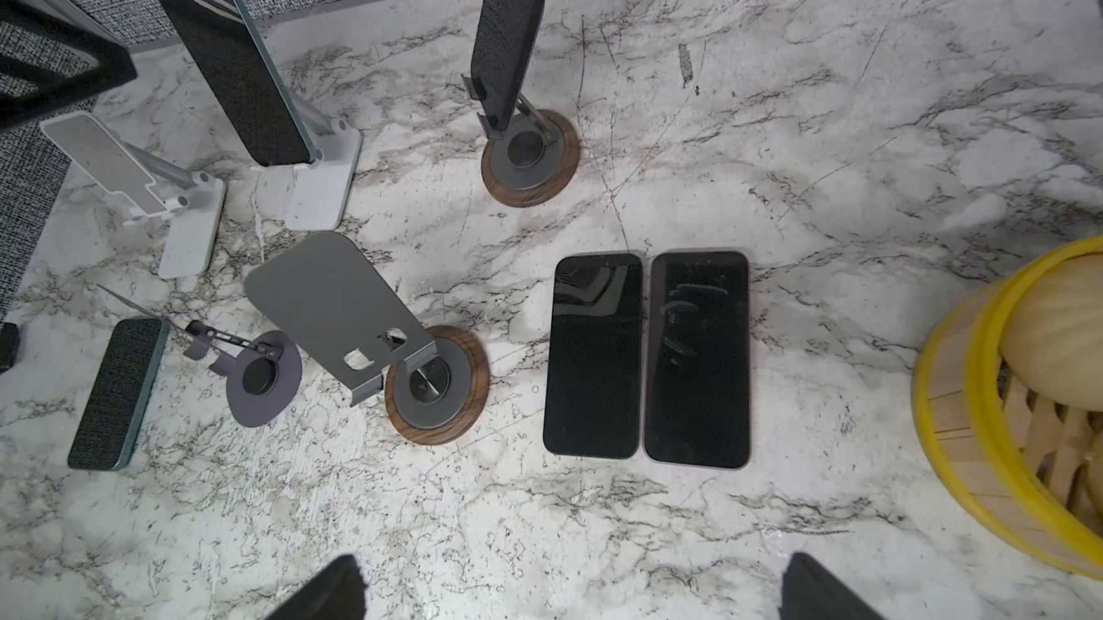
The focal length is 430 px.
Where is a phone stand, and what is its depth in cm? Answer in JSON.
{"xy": [318, 289], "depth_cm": 25.7}
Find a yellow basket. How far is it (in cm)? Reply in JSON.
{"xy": [1007, 442], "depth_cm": 20.6}
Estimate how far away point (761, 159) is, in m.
0.35
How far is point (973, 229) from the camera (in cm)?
29.3
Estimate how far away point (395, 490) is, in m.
0.35
